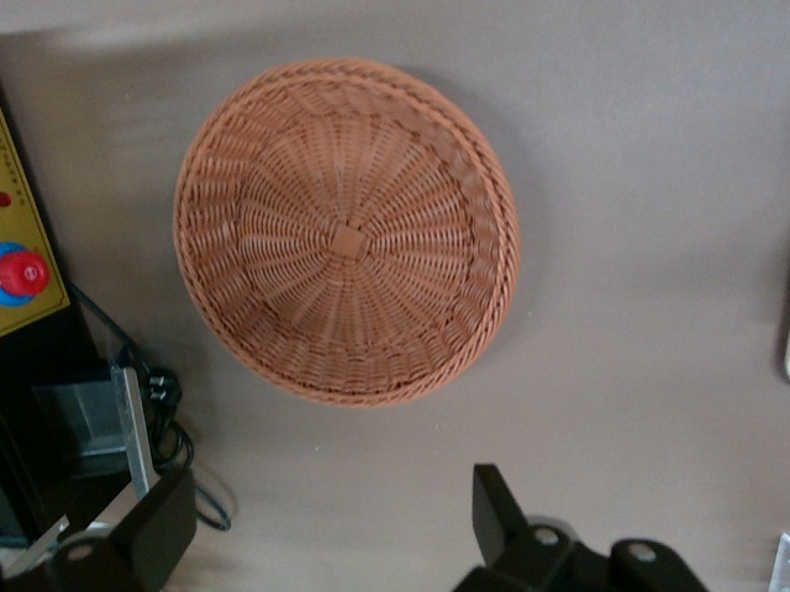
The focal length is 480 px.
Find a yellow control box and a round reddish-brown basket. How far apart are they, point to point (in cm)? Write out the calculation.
Yellow control box: pixel (26, 302), depth ≈ 44.5 cm
Round reddish-brown basket: pixel (347, 222), depth ≈ 42.6 cm
Offset across the image ≈ 31.1 cm
Depth offset = 44.5 − 42.6 = 1.9 cm
Straight-line distance = √(offset across the image² + depth offset²) = √(31.1² + 1.9²) = 31.2 cm
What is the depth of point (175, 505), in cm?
13.8
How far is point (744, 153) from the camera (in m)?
0.376
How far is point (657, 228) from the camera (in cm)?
40.5
